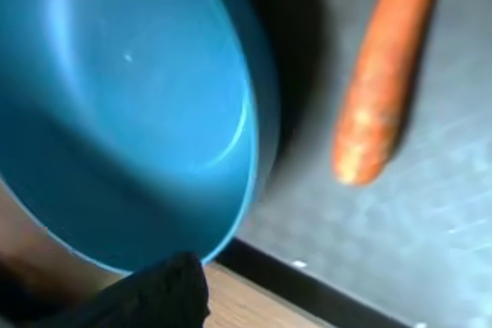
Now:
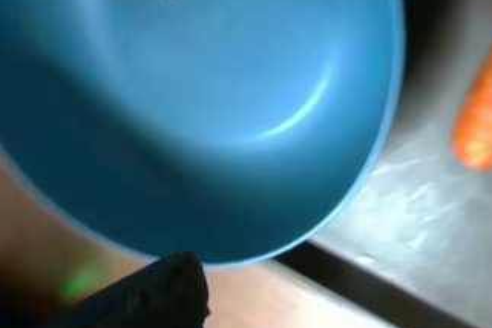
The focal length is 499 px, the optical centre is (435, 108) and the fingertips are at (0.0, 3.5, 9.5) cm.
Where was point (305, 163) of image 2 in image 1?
[234, 185]
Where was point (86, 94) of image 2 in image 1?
[78, 142]
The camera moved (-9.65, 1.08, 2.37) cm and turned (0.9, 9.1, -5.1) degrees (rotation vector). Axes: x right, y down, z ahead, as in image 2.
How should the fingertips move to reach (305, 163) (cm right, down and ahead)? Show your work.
In image 1: (234, 185)
Lens distortion: small
Corrected for the turn = (234, 185) rotated by (-0.9, -9.1, 5.1) degrees = (127, 176)
Shift in x = 127 - 305 = -178 px
Pixels from centre = 127 - 435 = -308 px
Depth = (focal length * move right - pixels from centre * move ahead) / shift = (499 * (-9.65) - (-308) * 2.37) / (-178) = (-4815.35 - (-729.96)) / (-178) = -4085.39 / (-178) = 23.0 cm
Right of the camera = (x - centre x) * depth / focal length = (305 - 435) * 23.0 / 499 = -6.0 cm
Down from the camera = (y - centre y) * depth / focal length = (163 - 108) * 23.0 / 499 = 2.5 cm
Offset = (right, down, depth) - fingertips = (-6.0, 2.5, 23.0) - (0.0, 3.5, 9.5) = (-6.0, -1.0, 13.5) cm
If I closed now, would that point be between the fingertips? no
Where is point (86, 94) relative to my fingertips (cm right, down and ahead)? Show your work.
In image 1: (78, 142)
Lens distortion: small
Corrected for the turn = (78, 142) rotated by (-0.9, -9.1, 5.1) degrees = (-61, 115)
Shift in x = -61 - 86 = -147 px
Pixels from centre = -61 - 435 = -496 px
Depth = (focal length * move right - pixels from centre * move ahead) / shift = (499 * (-9.65) - (-496) * 2.37) / (-147) = (-4815.35 - (-1175.52)) / (-147) = -3639.83 / (-147) = 24.8 cm
Right of the camera: about -17.5 cm
Down from the camera: about -0.7 cm
Offset = (right, down, depth) - fingertips = (-17.5, -0.7, 24.8) - (0.0, 3.5, 9.5) = (-17.5, -4.2, 15.3) cm
If I closed now, would that point be between the fingertips? no
